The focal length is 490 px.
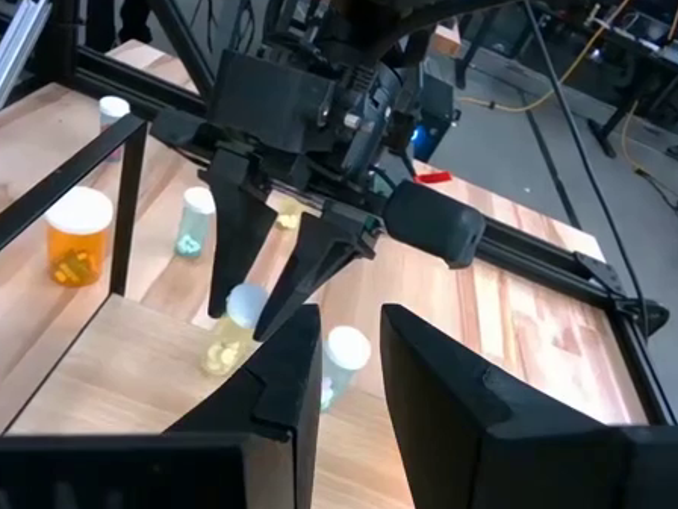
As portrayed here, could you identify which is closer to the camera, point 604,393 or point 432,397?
point 432,397

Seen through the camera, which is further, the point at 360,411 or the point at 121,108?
the point at 121,108

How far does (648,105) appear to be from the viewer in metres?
3.858

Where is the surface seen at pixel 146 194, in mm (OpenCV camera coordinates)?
(-188, -58, 471)

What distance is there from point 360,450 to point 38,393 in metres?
0.189

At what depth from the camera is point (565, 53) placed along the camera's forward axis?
3.617 metres

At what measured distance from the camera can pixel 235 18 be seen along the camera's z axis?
4.710ft

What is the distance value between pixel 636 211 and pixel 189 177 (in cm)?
338.7

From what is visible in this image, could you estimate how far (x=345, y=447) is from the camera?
0.307 m

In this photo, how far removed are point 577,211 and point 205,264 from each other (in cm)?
281.2

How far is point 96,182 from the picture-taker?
458mm

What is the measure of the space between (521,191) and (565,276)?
2346mm

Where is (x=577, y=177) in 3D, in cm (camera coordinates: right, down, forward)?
(149.6, -48.2, 317.9)

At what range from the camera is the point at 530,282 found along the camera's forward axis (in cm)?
61.4

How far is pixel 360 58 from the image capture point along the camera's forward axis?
0.242 m

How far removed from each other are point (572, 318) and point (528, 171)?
2676 millimetres

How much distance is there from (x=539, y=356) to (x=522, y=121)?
139.72 inches

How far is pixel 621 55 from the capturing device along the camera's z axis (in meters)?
3.604

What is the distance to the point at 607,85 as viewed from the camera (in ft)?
12.333

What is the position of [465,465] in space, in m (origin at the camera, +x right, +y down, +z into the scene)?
(0.016, 0.028, 0.066)

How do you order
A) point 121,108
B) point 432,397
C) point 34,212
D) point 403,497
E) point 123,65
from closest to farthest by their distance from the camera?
1. point 432,397
2. point 34,212
3. point 403,497
4. point 121,108
5. point 123,65

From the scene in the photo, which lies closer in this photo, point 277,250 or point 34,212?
point 34,212

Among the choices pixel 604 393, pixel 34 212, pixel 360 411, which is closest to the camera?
pixel 34 212
